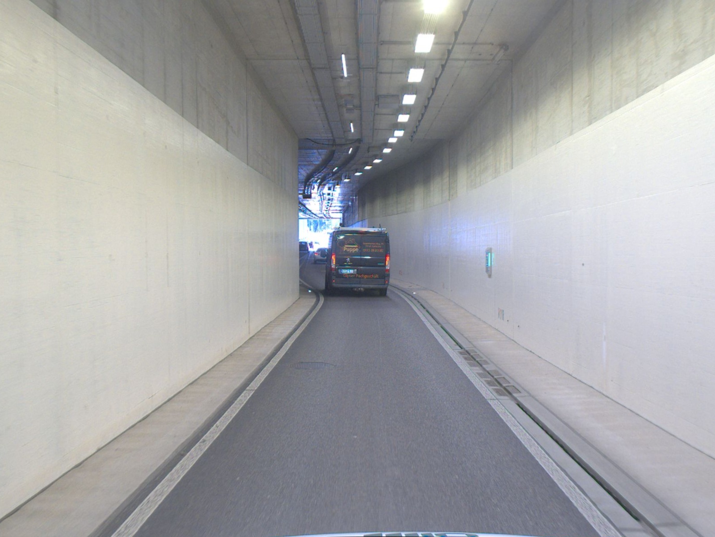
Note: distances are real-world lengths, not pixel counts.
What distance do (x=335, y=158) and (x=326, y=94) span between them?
45.0 ft

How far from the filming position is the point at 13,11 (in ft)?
14.5

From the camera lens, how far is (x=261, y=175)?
14740 millimetres

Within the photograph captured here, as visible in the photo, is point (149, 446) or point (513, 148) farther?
point (513, 148)

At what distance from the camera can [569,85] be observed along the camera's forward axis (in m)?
9.58

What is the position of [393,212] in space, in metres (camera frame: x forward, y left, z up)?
(36.00, -1.81, 2.64)

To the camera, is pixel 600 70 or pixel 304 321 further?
pixel 304 321

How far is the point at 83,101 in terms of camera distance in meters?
5.46

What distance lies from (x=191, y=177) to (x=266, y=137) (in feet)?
22.7

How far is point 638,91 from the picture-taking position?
7178 millimetres

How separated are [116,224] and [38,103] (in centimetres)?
160

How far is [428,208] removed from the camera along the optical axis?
2807cm

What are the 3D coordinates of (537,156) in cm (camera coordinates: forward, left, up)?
(1139, -287, 170)

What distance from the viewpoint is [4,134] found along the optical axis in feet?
14.1

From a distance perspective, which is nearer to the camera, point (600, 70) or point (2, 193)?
point (2, 193)

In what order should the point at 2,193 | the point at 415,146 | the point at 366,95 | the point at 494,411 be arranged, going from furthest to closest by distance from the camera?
the point at 415,146 > the point at 366,95 > the point at 494,411 > the point at 2,193

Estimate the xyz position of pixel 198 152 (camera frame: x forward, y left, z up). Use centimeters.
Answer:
(917, 200, 139)

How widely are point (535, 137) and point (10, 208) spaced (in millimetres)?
8859

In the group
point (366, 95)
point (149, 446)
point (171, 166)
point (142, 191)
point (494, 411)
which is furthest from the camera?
point (366, 95)

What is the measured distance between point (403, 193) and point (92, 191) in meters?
28.4

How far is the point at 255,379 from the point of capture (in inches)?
362

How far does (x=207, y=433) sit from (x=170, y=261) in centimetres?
212

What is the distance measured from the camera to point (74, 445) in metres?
5.23
